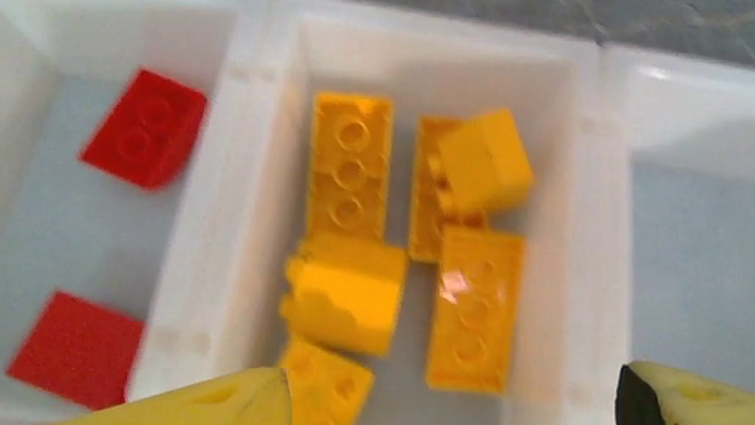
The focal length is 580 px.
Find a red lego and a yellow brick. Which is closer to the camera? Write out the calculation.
Red lego: at (145, 140), depth ≈ 23.9 cm
Yellow brick: at (343, 301), depth ≈ 20.6 cm
Depths: 20.6 < 23.9
Closer to the camera: yellow brick
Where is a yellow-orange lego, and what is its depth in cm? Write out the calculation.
Position in the image: (482, 260)
Edges: (465, 390), (485, 230)
Size in pixels = sqrt((485 - 465)^2 + (390 - 230)^2) = 161 px
Actual size ≈ 6.5 cm
Depth = focal length * actual size / size in pixels = 580 * 6.5 / 161 = 23.4 cm
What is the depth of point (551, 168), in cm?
21.2
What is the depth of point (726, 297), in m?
0.265
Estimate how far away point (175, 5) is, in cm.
20.5
